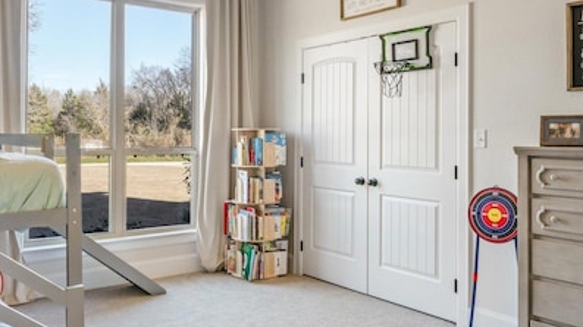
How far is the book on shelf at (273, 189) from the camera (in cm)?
454.1
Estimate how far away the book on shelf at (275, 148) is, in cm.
453.5
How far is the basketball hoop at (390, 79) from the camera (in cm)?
387.9
